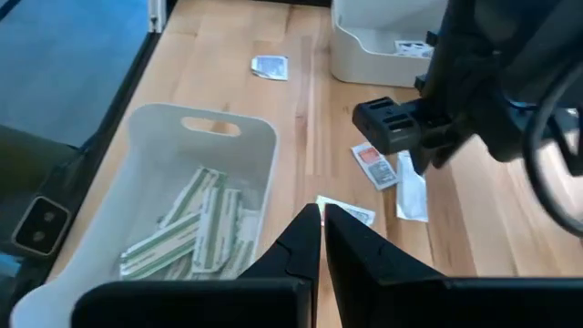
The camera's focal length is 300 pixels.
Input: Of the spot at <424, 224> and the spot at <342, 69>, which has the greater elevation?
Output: The spot at <342, 69>.
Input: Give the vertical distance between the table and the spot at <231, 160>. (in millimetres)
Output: Roughly 24 millimetres.
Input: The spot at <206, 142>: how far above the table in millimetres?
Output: Roughly 45 millimetres.
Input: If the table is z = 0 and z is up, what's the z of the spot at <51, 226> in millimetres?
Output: Roughly 25 millimetres.
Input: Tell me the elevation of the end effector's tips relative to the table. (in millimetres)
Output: Roughly 190 millimetres.
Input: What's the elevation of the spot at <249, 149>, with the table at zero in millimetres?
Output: Roughly 44 millimetres.
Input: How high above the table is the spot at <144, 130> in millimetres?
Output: Roughly 59 millimetres.
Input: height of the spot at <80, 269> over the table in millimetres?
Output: Roughly 41 millimetres.
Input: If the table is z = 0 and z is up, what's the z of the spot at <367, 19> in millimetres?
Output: Roughly 21 millimetres.
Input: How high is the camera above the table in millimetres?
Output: Roughly 293 millimetres.
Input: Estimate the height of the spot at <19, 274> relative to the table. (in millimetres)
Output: Roughly 0 millimetres.
